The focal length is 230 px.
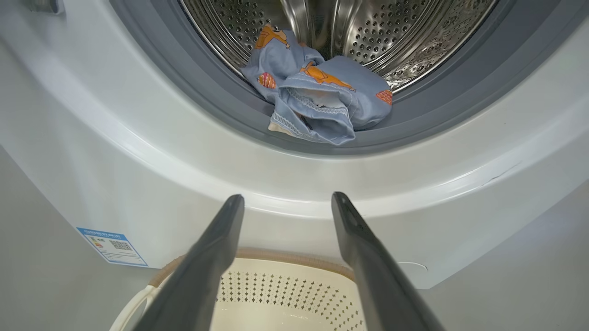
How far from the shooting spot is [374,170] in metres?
0.246

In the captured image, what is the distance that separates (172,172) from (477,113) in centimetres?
29.2

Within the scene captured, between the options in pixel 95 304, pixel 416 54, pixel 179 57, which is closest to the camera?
pixel 179 57

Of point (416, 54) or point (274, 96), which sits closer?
point (274, 96)

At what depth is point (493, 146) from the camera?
0.217 m

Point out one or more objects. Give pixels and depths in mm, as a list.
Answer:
- blue energy sticker (112, 245): 331 mm

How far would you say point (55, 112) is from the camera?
178 millimetres

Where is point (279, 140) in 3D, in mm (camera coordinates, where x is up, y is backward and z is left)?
(19, -219, 14)

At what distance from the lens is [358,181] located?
0.256 meters

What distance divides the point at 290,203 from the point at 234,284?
19.1 cm

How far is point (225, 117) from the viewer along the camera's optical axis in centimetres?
20.1

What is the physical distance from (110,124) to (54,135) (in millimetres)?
57

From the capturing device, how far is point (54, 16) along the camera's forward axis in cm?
14.2

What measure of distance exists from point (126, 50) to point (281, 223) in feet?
0.741

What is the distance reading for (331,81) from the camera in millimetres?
199

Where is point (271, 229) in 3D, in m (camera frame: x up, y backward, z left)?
(-0.089, -0.291, 0.028)

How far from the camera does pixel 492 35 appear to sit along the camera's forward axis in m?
0.186
